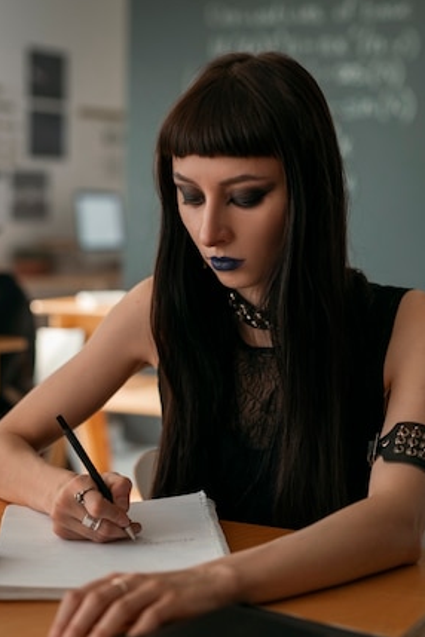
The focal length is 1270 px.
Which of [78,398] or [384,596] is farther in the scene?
[78,398]

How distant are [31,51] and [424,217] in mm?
3009

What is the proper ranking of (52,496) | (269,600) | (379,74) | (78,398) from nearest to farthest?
1. (269,600)
2. (52,496)
3. (78,398)
4. (379,74)

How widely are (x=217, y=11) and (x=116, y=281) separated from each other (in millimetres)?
2434

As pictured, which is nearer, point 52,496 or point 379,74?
point 52,496

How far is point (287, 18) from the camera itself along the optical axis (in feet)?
16.8

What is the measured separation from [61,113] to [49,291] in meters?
1.18

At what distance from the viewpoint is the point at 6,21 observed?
6.80 metres

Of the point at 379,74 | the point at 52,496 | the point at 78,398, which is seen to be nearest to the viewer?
the point at 52,496

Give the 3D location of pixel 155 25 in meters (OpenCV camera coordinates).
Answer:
(-0.24, -1.21, 5.32)

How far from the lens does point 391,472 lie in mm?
1476

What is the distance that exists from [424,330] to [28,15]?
18.8 feet

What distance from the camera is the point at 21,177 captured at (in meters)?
7.06

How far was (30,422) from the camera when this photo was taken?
182cm

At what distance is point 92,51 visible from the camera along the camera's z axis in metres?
7.65

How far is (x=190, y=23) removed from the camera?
5.27 metres

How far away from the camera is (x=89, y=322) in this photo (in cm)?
446

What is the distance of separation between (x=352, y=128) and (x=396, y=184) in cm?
28

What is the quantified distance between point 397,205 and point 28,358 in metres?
1.64

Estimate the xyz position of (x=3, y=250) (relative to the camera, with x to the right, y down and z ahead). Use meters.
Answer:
(-1.14, -0.37, 6.98)

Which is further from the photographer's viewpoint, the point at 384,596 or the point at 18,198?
the point at 18,198

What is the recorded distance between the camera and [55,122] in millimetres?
7370

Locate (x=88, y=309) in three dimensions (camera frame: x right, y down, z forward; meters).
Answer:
(-0.43, -0.03, 4.44)
